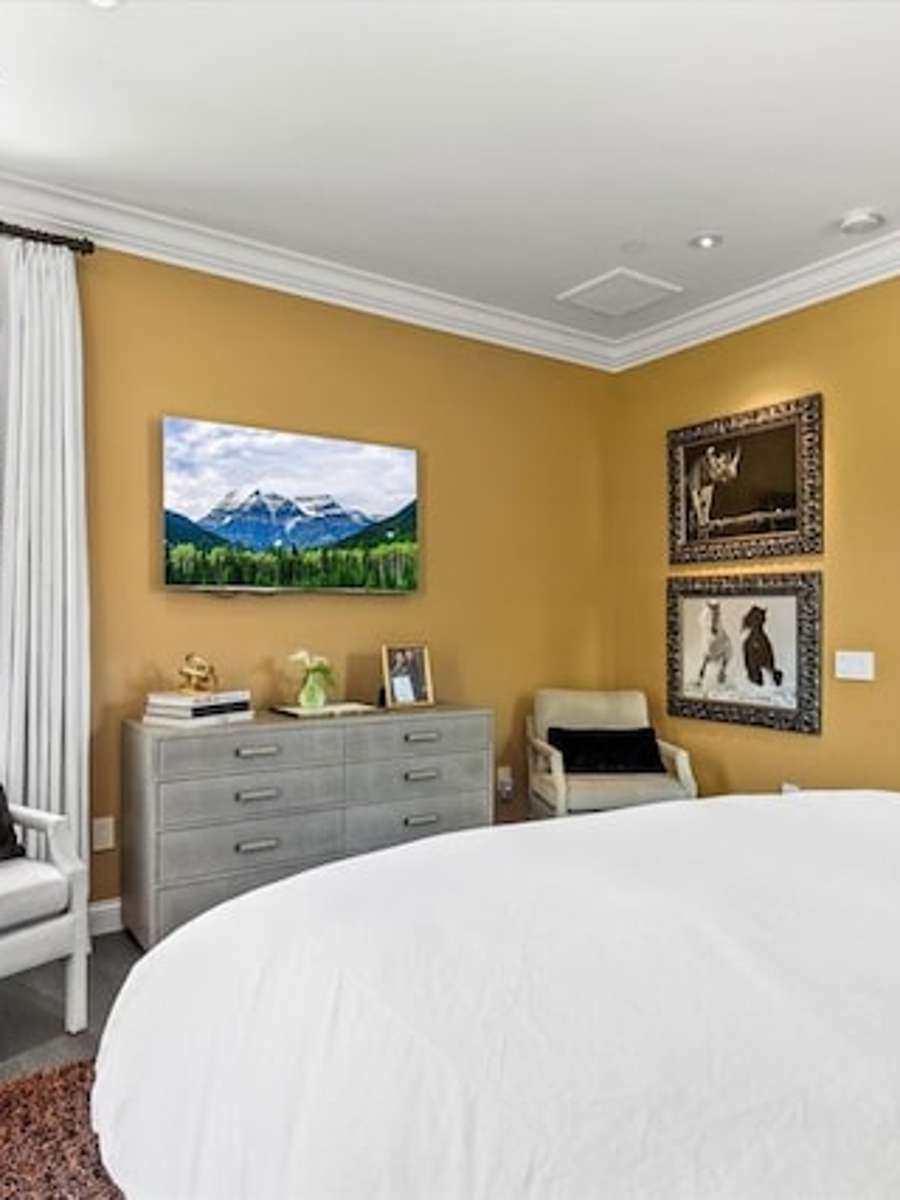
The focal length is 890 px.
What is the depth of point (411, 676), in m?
4.074
